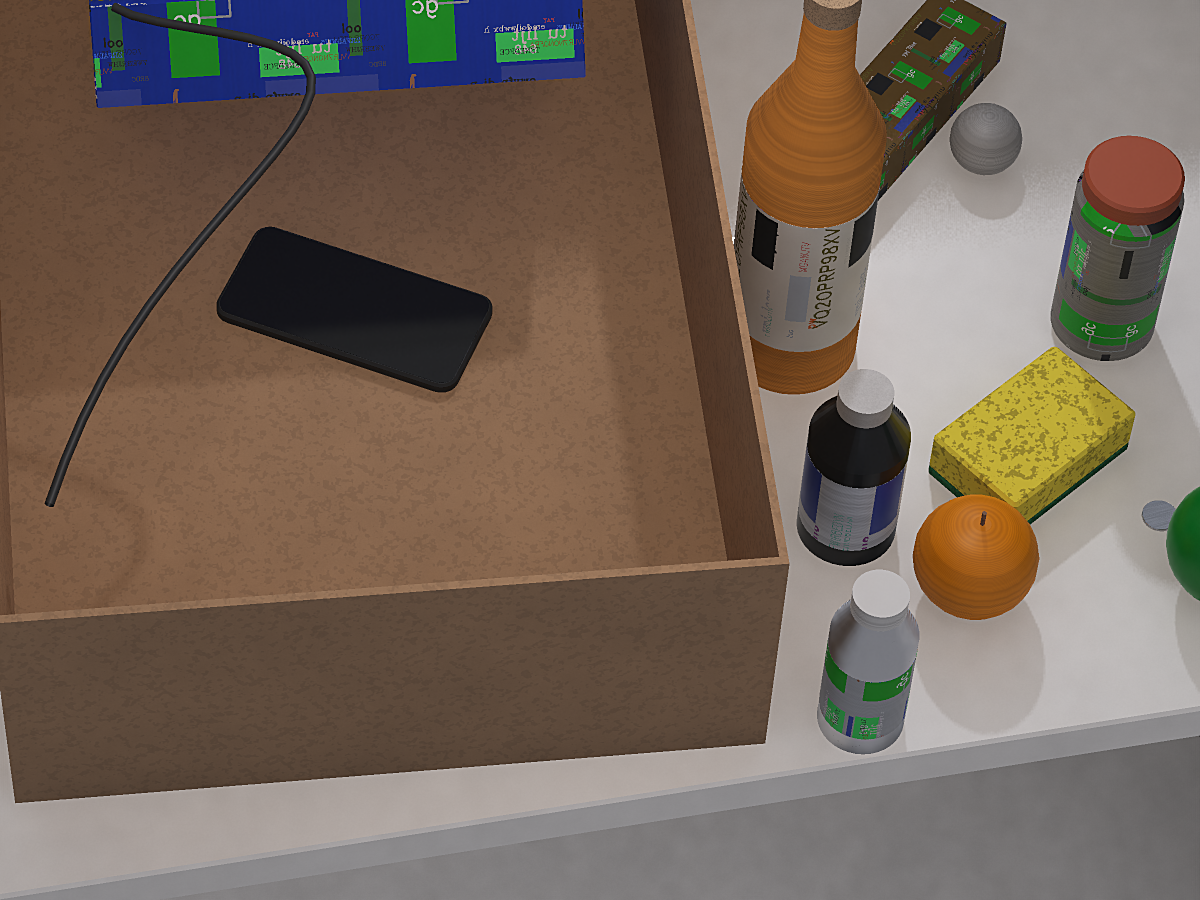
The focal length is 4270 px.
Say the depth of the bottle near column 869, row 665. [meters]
Approx. 2.22 metres
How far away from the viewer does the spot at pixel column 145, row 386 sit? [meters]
Approx. 2.41 metres
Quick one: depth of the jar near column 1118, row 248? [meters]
Approx. 2.37 metres
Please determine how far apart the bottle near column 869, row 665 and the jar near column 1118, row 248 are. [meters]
Approx. 0.30 metres
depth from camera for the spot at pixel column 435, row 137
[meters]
Approx. 2.53 metres
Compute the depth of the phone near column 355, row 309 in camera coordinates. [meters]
Approx. 2.44 metres
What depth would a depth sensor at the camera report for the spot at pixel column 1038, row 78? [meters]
Approx. 2.58 metres
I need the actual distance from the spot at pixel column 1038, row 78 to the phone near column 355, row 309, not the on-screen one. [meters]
Approx. 0.45 metres
